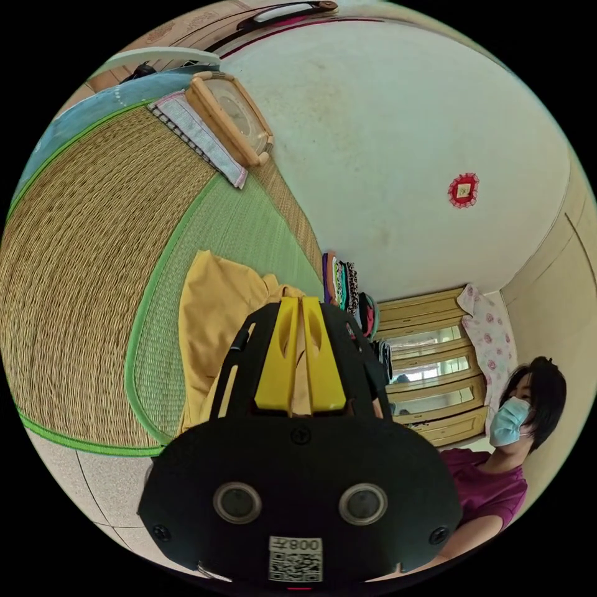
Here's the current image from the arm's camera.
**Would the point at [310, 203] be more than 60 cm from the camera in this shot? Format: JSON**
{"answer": true}

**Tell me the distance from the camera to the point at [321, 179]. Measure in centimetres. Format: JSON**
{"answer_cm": 84.1}

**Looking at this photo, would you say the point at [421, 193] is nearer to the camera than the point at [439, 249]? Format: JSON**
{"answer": true}

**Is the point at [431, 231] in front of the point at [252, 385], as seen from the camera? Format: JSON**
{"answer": false}

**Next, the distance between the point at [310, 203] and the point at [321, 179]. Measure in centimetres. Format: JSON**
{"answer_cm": 17.5}

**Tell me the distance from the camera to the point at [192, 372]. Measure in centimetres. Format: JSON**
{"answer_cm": 24.5}

